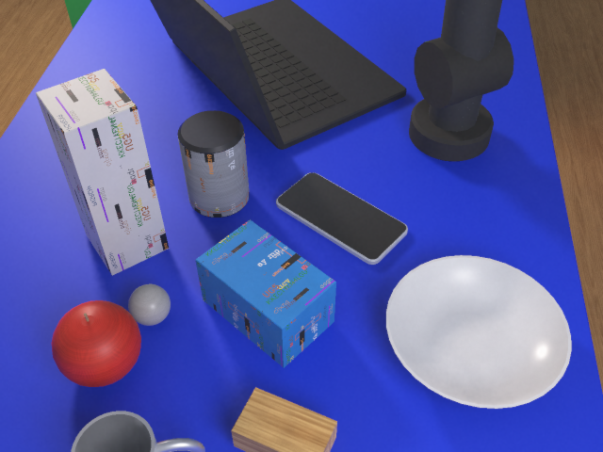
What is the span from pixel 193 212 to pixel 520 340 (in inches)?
15.76

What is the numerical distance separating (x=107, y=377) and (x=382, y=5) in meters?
0.803

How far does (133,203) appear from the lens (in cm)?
70.0

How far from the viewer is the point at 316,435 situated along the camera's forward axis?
1.923 feet

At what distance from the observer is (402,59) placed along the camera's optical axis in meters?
1.035

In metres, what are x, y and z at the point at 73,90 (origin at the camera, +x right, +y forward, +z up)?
(-0.218, 0.642, 0.129)

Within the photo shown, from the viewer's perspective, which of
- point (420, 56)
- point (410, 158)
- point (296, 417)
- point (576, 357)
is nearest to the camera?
point (296, 417)

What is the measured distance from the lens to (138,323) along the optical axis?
2.316 ft

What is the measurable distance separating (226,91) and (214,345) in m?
0.407

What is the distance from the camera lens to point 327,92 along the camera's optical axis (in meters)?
0.957

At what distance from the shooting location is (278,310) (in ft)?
2.073

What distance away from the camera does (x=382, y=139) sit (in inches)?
35.68

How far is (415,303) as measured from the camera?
70.3cm

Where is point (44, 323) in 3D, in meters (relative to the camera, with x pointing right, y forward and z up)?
(-0.270, 0.706, -0.103)

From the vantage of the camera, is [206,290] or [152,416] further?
[206,290]

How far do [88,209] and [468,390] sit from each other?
0.416 meters

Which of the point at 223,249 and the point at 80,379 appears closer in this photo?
the point at 80,379
